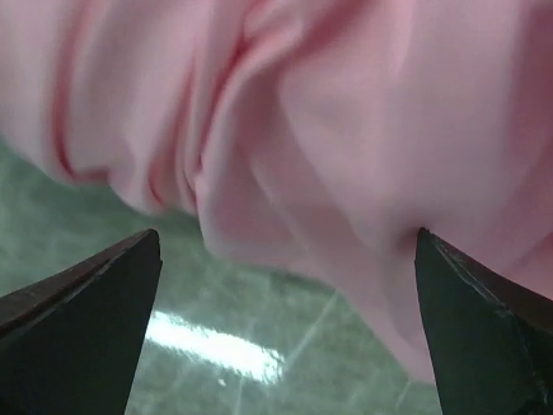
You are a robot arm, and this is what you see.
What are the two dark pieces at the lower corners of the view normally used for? Gripping and picking things up
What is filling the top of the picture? Crumpled pink fabric
Estimate, in the real 3D scene, the distance from the surface at (144, 246) to the surface at (395, 368). Measure in centimetres. ~26.1 centimeters
distance camera the point at (368, 73)
Measure in centimetres. ~14.3 centimeters
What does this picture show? A rumpled pink cloth hangs or lies above a shiny, greenish-grey surface with pale lines, with two dark gripper fingers at the lower corners.
